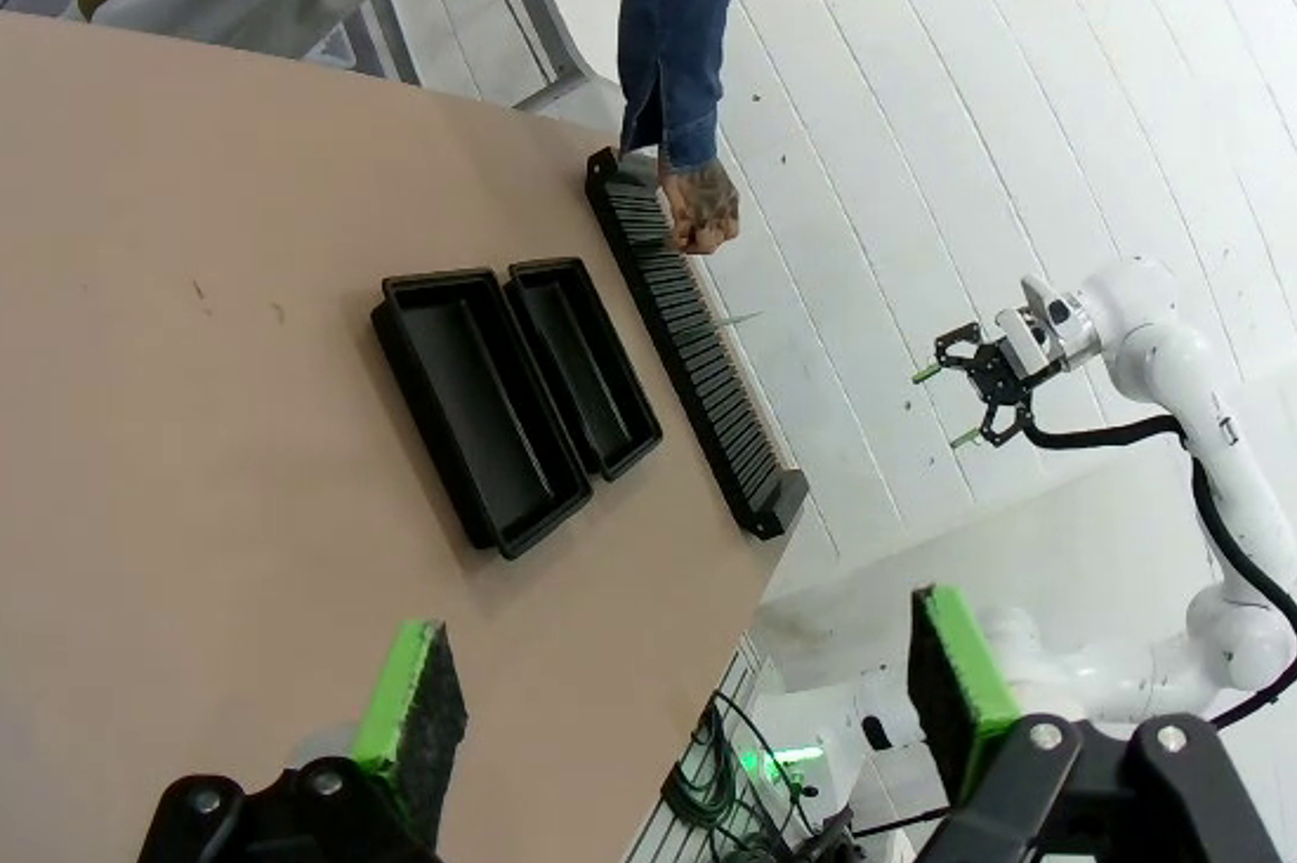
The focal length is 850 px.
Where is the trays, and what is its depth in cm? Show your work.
Location: (522, 392)
Opposite edges: (423, 277), (541, 539)
Size in pixels = √((541 - 423)² + (539 - 277)²) = 287 px
Real size ≈ 19.2 cm
Distance from the camera = focal length × real size / size in pixels = 850 × 19.2 / 287 = 56.9 cm
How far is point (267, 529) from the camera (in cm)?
37.5
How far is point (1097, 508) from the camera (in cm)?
195.7
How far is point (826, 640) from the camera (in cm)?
217.7
